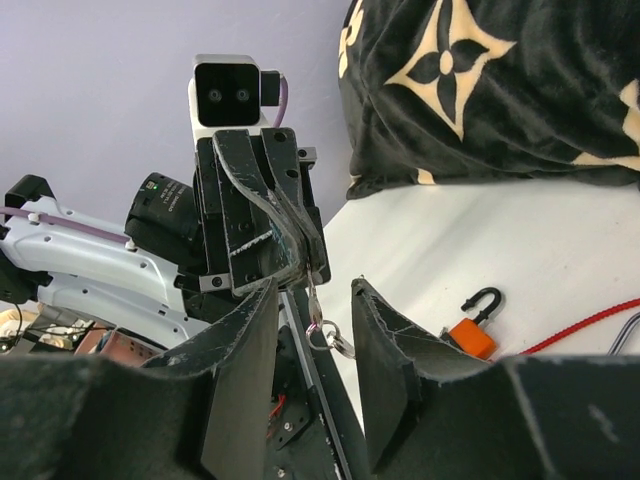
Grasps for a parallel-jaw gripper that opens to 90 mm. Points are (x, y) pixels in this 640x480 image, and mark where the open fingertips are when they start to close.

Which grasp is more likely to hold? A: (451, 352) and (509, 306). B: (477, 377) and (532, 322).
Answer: A

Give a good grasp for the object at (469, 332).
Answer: [[456, 312], [507, 370]]

